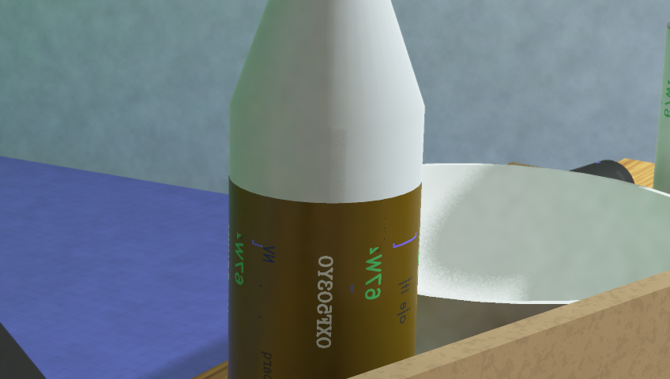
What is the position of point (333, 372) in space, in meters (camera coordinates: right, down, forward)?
(0.000, 0.055, 0.467)

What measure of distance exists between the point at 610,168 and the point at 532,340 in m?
0.37

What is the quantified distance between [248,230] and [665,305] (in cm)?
14.5

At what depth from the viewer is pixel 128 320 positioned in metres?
2.81

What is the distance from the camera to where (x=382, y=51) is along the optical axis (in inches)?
17.85

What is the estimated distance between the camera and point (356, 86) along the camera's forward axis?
1.470 feet

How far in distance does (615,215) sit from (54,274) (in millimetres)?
2469

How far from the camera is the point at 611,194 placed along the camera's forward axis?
0.68 meters

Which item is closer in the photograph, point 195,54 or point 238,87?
point 238,87

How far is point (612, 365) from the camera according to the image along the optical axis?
49.7cm

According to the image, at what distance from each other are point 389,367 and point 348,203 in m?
0.05

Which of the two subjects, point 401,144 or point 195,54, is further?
point 195,54

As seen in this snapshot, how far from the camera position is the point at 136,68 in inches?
143.95

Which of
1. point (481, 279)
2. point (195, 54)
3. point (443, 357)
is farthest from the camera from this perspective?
point (195, 54)

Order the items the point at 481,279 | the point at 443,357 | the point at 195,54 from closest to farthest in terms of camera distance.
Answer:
the point at 443,357 → the point at 481,279 → the point at 195,54

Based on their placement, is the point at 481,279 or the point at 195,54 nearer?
the point at 481,279

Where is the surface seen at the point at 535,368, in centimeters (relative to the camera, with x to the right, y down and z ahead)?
(6.1, 5.4, 46.9)

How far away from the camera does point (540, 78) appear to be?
3.20 m

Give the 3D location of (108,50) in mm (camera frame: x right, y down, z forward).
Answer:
(-540, -333, 3680)

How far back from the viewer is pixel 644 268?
65.7 cm

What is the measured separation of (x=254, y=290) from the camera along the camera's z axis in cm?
46.8

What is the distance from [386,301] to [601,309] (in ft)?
0.23

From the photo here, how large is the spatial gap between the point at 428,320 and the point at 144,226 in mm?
2866
